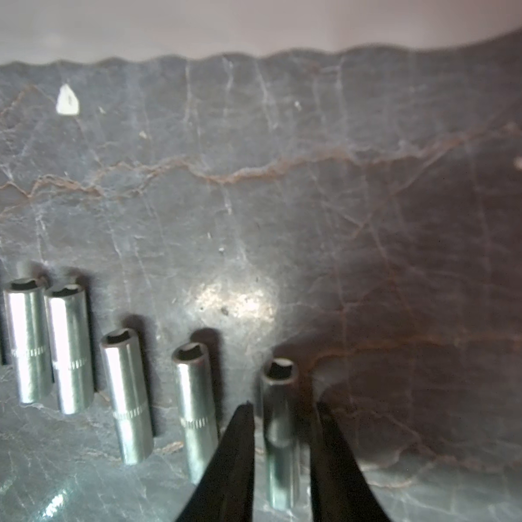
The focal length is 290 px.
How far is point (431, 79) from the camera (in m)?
0.07
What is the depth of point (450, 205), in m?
0.07
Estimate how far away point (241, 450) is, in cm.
7.5
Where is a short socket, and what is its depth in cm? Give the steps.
Location: (23, 290)
Edges: (23, 279), (36, 401)
Apparent span = √((36 − 23)² + (401 − 279)²) = 123 px
Actual span ≈ 4.7 cm
Distance from the camera = focal length × actual span ÷ apparent span = 290 × 4.7 ÷ 123 = 11.1 cm
